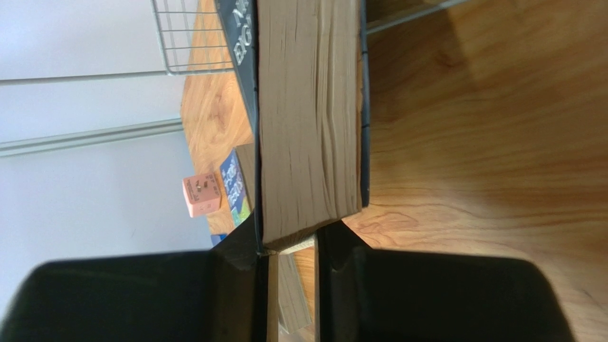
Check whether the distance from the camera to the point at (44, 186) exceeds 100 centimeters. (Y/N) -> N
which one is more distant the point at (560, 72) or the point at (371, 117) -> point at (371, 117)
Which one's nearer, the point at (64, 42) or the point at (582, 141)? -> point at (582, 141)
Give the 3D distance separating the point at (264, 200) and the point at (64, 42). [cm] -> 53.0
